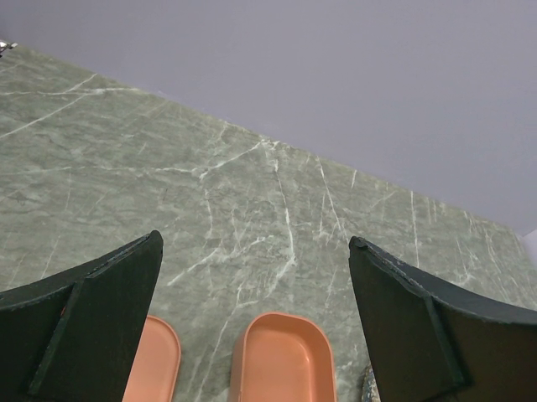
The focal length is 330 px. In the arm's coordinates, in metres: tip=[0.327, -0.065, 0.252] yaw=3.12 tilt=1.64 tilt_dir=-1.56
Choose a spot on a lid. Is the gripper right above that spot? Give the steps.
Lid: at (155, 363)
Going straight down, the gripper lands at: (156, 379)
Offset right in the image ≈ -0.004 m
Offset up in the image ≈ 0.014 m
Image right, in the arm's axes = (cos(yaw), sin(yaw)) = (cos(3.12), sin(3.12)) = (-1.000, 0.022)
Image up, in the arm's axes = (-sin(yaw), cos(yaw)) = (-0.022, -1.000)
Move = offset right · image right + offset up · image up = -0.004 · (-1.000, 0.022) + 0.014 · (-0.022, -1.000) = (0.004, -0.014) m
Target = tip + move = (0.327, -0.065) + (0.004, -0.014) = (0.331, -0.079) m
Length of the move = √(0.004² + (-0.014)²) = 0.015 m
Lined up (within 0.02 m)? 0.015 < 0.02, so yes
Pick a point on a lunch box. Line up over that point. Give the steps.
Lunch box: at (280, 360)
Going straight down, the gripper lands at: (156, 379)
Offset right in the image ≈ 0.129 m
Offset up in the image ≈ 0.036 m
Image right, in the arm's axes = (cos(yaw), sin(yaw)) = (cos(3.12), sin(3.12)) = (-1.000, 0.022)
Image up, in the arm's axes = (-sin(yaw), cos(yaw)) = (-0.022, -1.000)
Move = offset right · image right + offset up · image up = 0.129 · (-1.000, 0.022) + 0.036 · (-0.022, -1.000) = (-0.130, -0.033) m
Target = tip + move = (0.327, -0.065) + (-0.130, -0.033) = (0.197, -0.098) m
Length of the move = √((-0.130)² + (-0.033)²) = 0.134 m
Lined up to begin with (within 0.02 m)? 0.134 ≥ 0.02, so no
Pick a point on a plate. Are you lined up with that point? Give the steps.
Plate: at (367, 389)
Going straight down, the gripper lands at: (156, 379)
Offset right in the image ≈ 0.230 m
Offset up in the image ≈ 0.014 m (measured in the arm's xy plane; from this camera angle, the point appears below the landing spot)
Image right, in the arm's axes = (cos(yaw), sin(yaw)) = (cos(3.12), sin(3.12)) = (-1.000, 0.022)
Image up, in the arm's axes = (-sin(yaw), cos(yaw)) = (-0.022, -1.000)
Move = offset right · image right + offset up · image up = 0.230 · (-1.000, 0.022) + 0.014 · (-0.022, -1.000) = (-0.230, -0.009) m
Target = tip + move = (0.327, -0.065) + (-0.230, -0.009) = (0.097, -0.074) m
Length of the move = √((-0.230)² + (-0.009)²) = 0.230 m
Lined up (within 0.02 m)? 0.230 ≥ 0.02, so no
